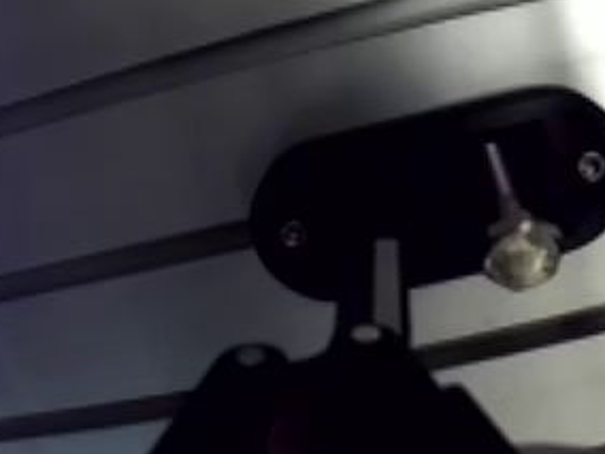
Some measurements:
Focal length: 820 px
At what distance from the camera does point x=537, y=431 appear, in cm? 24.4 centimetres
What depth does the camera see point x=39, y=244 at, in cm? 24.2 centimetres
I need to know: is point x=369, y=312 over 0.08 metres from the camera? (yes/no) yes
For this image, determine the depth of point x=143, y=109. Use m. 0.226 metres
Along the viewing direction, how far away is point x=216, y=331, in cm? 24.4 centimetres
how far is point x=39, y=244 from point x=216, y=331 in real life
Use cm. 6.0 centimetres
